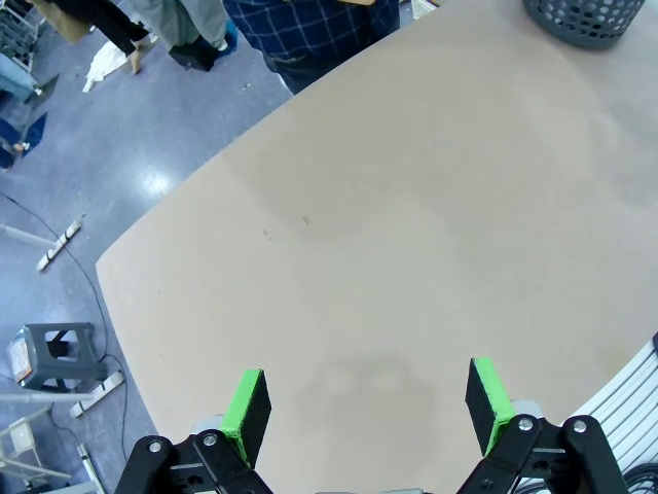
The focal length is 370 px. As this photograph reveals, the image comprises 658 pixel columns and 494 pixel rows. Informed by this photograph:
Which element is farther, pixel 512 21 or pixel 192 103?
pixel 192 103

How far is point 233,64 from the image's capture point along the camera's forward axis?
1.758m

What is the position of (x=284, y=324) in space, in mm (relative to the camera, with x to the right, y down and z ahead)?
(-56, 93, 465)

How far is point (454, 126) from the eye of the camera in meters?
0.461

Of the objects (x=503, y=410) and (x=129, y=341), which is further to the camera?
(x=129, y=341)

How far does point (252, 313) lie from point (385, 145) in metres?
0.284

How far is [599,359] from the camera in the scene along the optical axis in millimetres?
350

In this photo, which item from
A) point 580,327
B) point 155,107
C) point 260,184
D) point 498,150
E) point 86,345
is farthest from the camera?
point 155,107

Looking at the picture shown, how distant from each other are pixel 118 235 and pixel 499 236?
1.810 metres

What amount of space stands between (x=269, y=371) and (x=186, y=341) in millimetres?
137

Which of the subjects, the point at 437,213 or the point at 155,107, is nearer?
the point at 437,213

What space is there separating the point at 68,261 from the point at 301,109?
1.938m

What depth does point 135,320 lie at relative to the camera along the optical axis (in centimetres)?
53.2

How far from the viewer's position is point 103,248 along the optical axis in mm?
1713

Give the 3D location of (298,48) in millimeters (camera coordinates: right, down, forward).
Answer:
(-54, -375, 619)

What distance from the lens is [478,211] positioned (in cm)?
43.0

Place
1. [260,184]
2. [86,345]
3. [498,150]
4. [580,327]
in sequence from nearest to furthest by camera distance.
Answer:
[580,327] < [498,150] < [260,184] < [86,345]

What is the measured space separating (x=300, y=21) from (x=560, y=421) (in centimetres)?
70.9

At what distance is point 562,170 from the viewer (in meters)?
0.409

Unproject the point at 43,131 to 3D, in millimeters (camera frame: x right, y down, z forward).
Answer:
(-2233, -943, 2201)

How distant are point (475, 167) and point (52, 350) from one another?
2.014 m

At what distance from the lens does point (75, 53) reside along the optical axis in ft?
7.765

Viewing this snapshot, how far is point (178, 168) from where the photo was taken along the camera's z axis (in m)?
1.679
